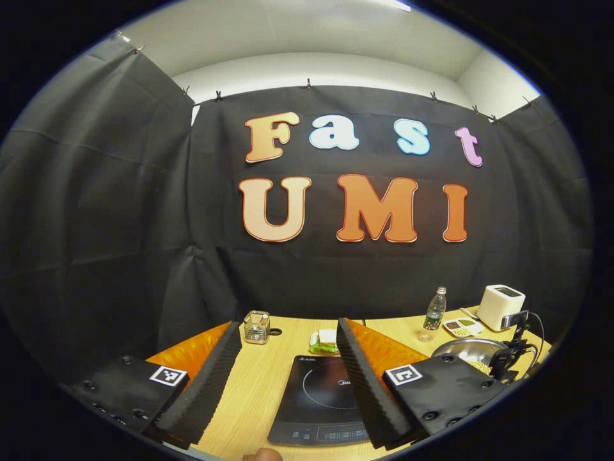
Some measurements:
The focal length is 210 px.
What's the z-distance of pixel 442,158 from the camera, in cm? 74.4 cm.
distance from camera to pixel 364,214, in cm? 76.5 cm.
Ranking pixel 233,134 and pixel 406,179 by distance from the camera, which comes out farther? Pixel 233,134.
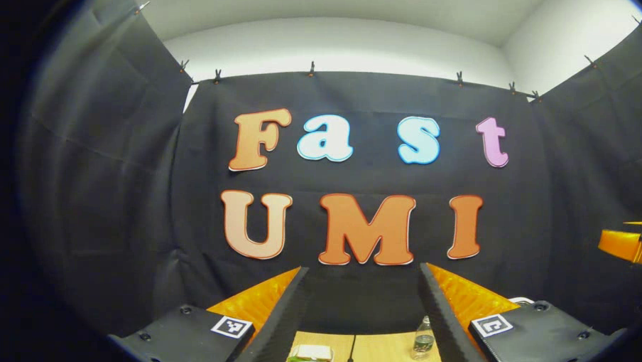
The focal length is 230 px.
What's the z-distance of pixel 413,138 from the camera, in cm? 78.1 cm.
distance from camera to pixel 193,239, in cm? 86.0 cm.
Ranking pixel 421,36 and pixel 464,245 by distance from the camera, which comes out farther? Pixel 421,36.
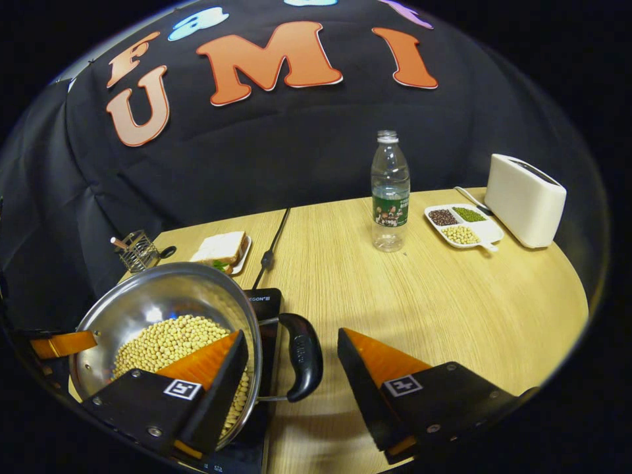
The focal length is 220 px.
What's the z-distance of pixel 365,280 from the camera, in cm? 30.6 cm.
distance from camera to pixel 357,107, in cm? 44.1 cm.
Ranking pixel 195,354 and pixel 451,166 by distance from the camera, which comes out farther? Pixel 451,166.
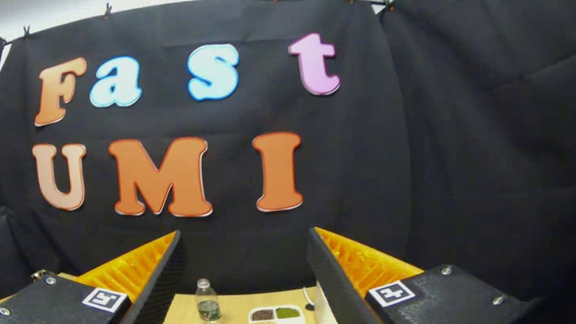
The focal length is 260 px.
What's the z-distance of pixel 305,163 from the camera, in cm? 85.4 cm.
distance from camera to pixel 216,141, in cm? 78.5 cm.
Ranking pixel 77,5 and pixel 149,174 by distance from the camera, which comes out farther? Pixel 77,5.
